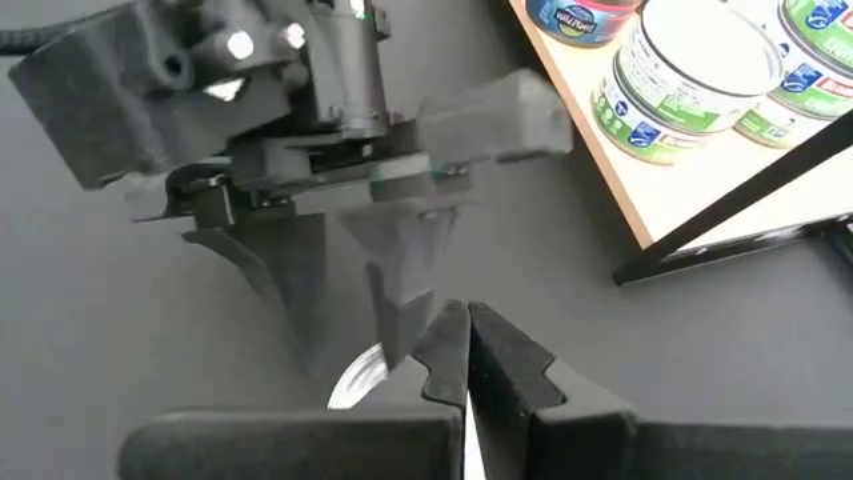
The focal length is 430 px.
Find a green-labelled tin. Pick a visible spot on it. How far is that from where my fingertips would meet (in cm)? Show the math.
Where the fingertips would meet: pixel (472, 316), depth ≈ 10.9 cm
Green-labelled tin: pixel (649, 140), depth ≈ 26.6 cm
Forward = object depth − fingertip depth = 26.6 − 10.9 = 15.7 cm
Right of the fingertips ≈ 12.5 cm
Down from the fingertips ≈ -8.2 cm
Straight-line distance = √(forward² + right² + down²) = √(15.7² + 12.5² + (-8.2)²) = 21.7 cm
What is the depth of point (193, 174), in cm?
17.2
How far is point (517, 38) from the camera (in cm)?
39.2
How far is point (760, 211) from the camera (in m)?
0.28
